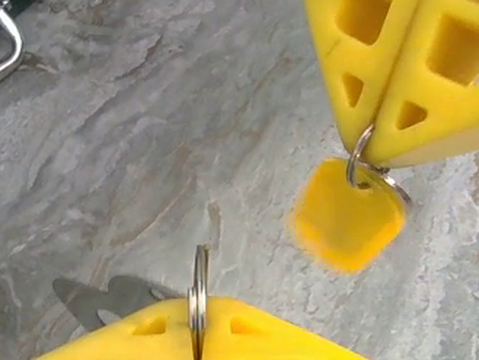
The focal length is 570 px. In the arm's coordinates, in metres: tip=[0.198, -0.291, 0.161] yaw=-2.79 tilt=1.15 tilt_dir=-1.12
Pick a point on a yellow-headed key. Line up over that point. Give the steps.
Yellow-headed key: pixel (347, 219)
Going straight down, the gripper lands: below the image
Offset right in the image: about 0.029 m
Offset up in the image: about 0.026 m
Image right, in the arm's axes = (cos(yaw), sin(yaw)) = (cos(-2.79), sin(-2.79)) = (-0.939, -0.344)
Image up, in the arm's axes = (-sin(yaw), cos(yaw)) = (0.344, -0.939)
Move = offset right * image right + offset up * image up = 0.029 * (-0.939, -0.344) + 0.026 * (0.344, -0.939) = (-0.018, -0.034) m
Goal = tip + move = (0.198, -0.291) + (-0.018, -0.034) = (0.180, -0.325) m
Distance to move = sqrt((-0.018)^2 + (-0.034)^2) = 0.038 m
Lined up before the move (within 0.02 m)? 0.038 >= 0.02, so no
